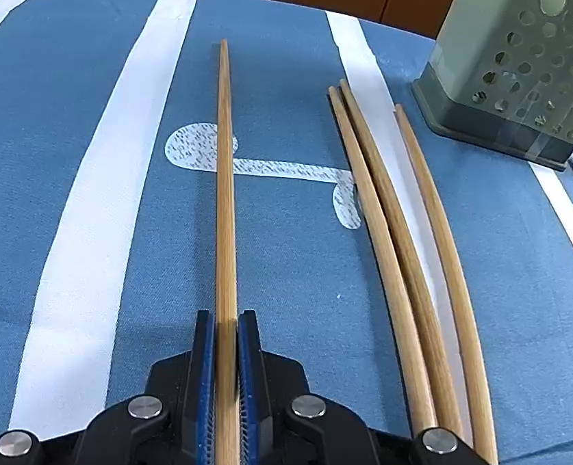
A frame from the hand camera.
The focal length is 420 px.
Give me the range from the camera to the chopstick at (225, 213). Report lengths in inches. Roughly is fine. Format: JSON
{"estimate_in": 6}
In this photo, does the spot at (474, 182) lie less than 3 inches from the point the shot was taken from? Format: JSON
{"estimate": false}
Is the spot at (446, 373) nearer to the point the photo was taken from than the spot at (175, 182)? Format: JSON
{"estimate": true}
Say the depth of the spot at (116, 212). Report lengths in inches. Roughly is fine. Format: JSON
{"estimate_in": 6}
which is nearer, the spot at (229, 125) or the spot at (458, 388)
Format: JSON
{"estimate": "spot at (458, 388)"}
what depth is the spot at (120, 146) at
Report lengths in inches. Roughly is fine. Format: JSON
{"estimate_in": 7}
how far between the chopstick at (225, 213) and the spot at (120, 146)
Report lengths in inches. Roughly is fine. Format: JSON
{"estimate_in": 2}
